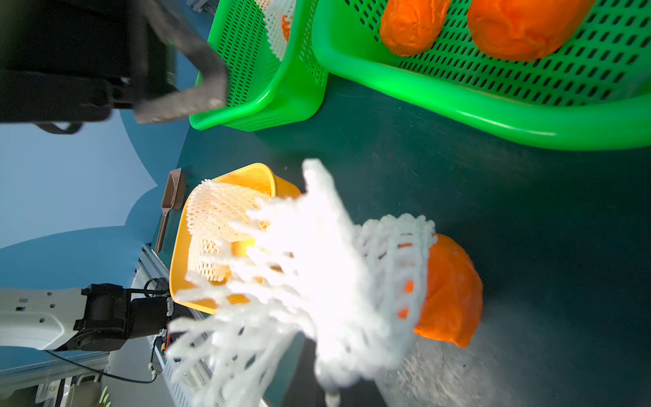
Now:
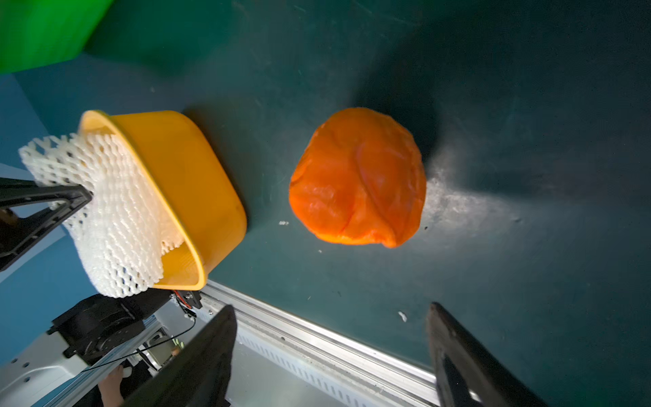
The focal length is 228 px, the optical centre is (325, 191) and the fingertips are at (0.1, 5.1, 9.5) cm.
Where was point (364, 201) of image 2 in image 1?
[450, 286]
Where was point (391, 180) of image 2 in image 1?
[467, 282]
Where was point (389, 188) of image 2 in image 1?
[465, 286]
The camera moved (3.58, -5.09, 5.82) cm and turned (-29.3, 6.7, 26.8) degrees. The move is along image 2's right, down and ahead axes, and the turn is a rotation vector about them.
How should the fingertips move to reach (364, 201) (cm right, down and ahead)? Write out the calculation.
In image 1: (450, 286)
Lens distortion: small, but non-square pixels can throw off triangulation
Depth by eye ≈ 9.1 cm
Right of the camera = (x − centre x) × depth / focal length = (364 − 325) × 9.1 / 228 = 1.6 cm
Down from the camera = (y − centre y) × depth / focal length = (201 − 191) × 9.1 / 228 = 0.4 cm
Offset = (right, down, depth) − fingertips = (1.6, 0.4, 9.1) − (0.1, 5.1, 9.5) = (1.5, -4.7, -0.4) cm
Between the fingers? no
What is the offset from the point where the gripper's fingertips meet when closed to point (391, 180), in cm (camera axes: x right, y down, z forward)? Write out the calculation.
In image 1: (467, 282)
Lens distortion: small, but non-square pixels can throw off triangulation
Depth by eye ≈ 9.2 cm
Right of the camera = (x − centre x) × depth / focal length = (391 − 325) × 9.2 / 228 = 2.7 cm
Down from the camera = (y − centre y) × depth / focal length = (180 − 191) × 9.2 / 228 = -0.4 cm
Offset = (right, down, depth) − fingertips = (2.7, -0.4, 9.2) − (0.1, 5.1, 9.5) = (2.6, -5.5, -0.3) cm
Between the fingers? no
